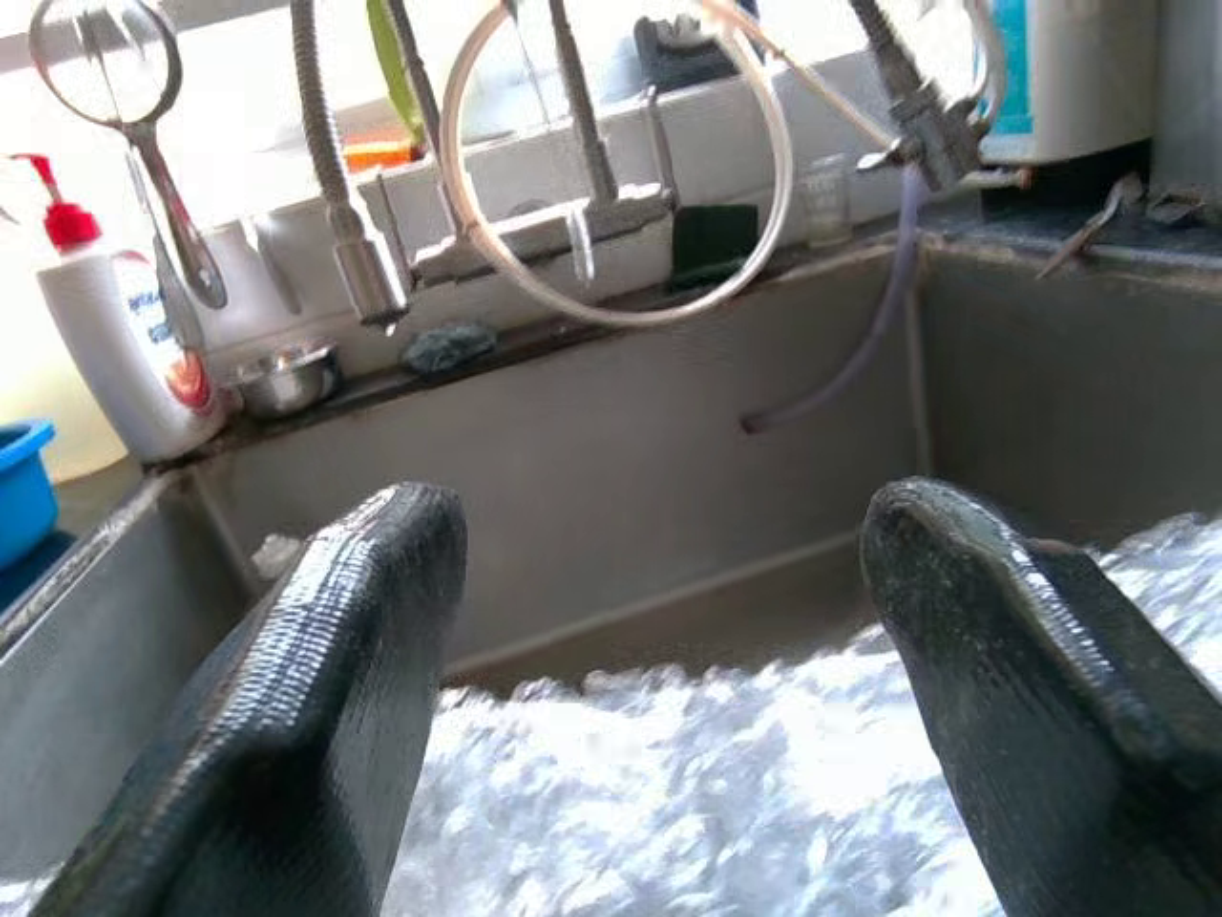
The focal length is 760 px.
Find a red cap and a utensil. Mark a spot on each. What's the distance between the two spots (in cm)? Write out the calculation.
Red cap: pixel (69, 224), depth ~ 45.9 cm
Utensil: pixel (287, 381), depth ~ 51.0 cm
Offset in the image plane ~ 14.4 cm
Depth offset = 51.0 - 45.9 = 5.1 cm
Total distance = sqrt(offset in the image plane**2 + depth offset**2) = sqrt(14.4**2 + 5.1**2) = 15.3 cm
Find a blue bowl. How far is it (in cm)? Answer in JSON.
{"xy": [27, 497], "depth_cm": 38.5}
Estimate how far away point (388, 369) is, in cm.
54.7
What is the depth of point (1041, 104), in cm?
47.0
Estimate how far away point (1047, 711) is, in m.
0.062
